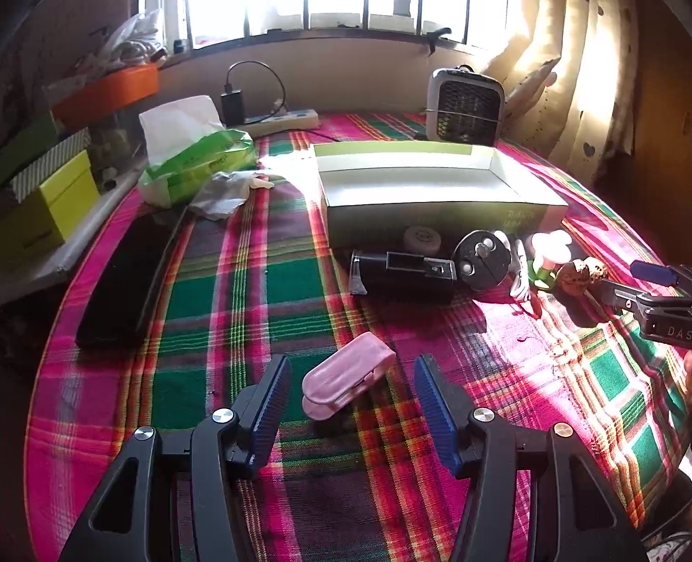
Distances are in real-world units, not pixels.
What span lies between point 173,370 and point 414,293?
0.504 feet

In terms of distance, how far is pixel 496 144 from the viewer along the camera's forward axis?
1.162ft

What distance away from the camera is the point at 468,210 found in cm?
19.9

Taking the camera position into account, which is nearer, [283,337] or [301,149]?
[283,337]

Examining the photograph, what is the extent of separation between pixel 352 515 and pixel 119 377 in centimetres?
15.9

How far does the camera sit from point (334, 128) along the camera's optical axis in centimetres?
46.5

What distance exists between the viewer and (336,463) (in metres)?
0.108

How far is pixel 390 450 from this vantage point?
4.38 inches

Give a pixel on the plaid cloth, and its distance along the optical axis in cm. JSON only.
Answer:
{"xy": [270, 278], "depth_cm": 19.1}

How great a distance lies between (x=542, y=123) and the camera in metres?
0.609

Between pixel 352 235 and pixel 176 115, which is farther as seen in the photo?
pixel 176 115

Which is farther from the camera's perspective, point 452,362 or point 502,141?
point 502,141

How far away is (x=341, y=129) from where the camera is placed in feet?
1.499

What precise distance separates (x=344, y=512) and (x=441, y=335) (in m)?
0.110

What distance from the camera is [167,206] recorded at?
0.250 m

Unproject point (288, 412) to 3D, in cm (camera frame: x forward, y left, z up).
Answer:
(12.6, 2.8, -6.4)

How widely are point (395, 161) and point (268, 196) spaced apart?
15.3 cm

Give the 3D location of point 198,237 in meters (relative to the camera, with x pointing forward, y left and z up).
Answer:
(0.228, 0.133, 0.039)
